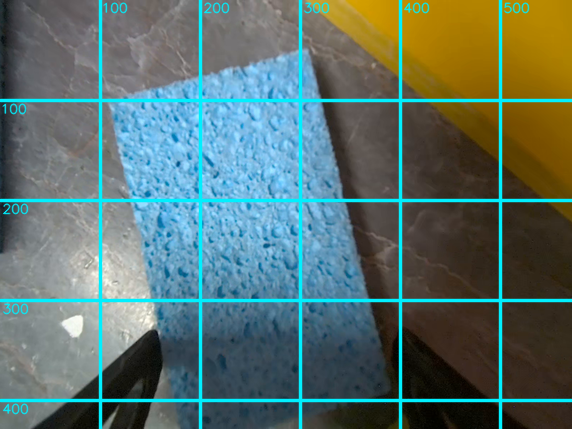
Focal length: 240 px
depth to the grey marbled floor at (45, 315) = 9.5 cm
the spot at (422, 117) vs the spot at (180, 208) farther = the spot at (422, 117)
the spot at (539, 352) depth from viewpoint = 10.9 cm
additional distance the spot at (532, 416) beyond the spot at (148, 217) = 2.4 cm
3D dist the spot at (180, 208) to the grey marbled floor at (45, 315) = 7.6 cm
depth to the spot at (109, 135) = 9.8 cm
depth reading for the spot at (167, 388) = 9.9 cm
